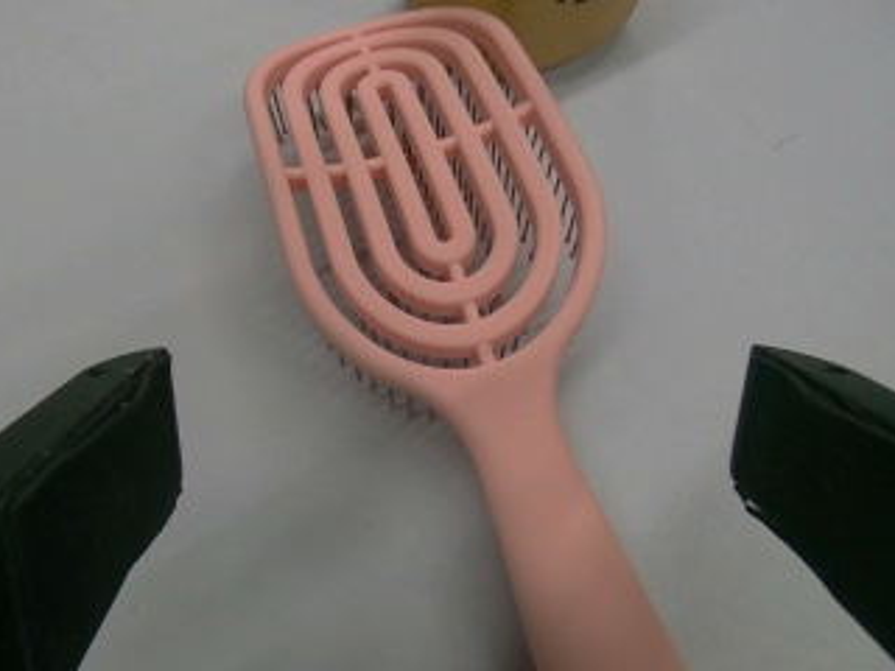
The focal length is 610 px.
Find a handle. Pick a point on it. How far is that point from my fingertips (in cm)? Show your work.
Where the fingertips would meet: pixel (443, 376), depth: about 11.4 cm
Handle: pixel (585, 610), depth: about 10.9 cm
Forward = object depth - fingertip depth = 10.9 - 11.4 = -0.5 cm
Right of the fingertips: about 2.5 cm
Down from the fingertips: about 4.2 cm
Total distance = sqrt(forward^2 + right^2 + down^2) = sqrt((-0.5)^2 + 2.5^2 + 4.2^2) = 4.9 cm
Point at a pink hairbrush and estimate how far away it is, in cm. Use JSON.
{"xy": [429, 180], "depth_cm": 14.5}
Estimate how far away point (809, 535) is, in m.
0.079
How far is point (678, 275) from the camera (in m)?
0.174
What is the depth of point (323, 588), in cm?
13.5
